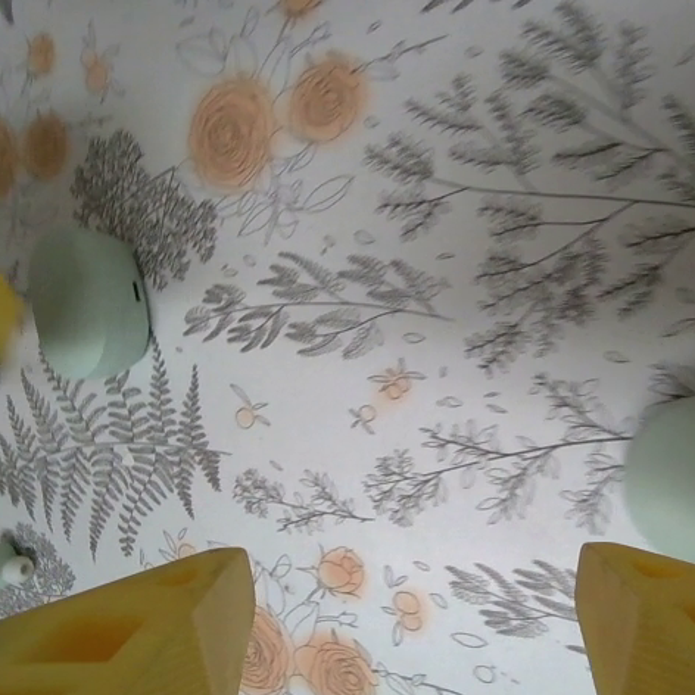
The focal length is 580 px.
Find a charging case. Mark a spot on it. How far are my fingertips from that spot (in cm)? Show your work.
Where the fingertips would meet: at (415, 572), depth ≈ 9.3 cm
Charging case: at (84, 279), depth ≈ 21.6 cm
Forward = object depth − fingertip depth = 21.6 − 9.3 = 12.3 cm
Right of the fingertips ≈ -12.3 cm
Down from the fingertips ≈ -6.4 cm
Total distance = √(forward² + right² + down²) = √(12.3² + (-12.3)² + (-6.4)²) = 18.5 cm
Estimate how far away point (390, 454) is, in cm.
18.9
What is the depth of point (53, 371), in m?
0.261
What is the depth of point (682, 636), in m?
0.062
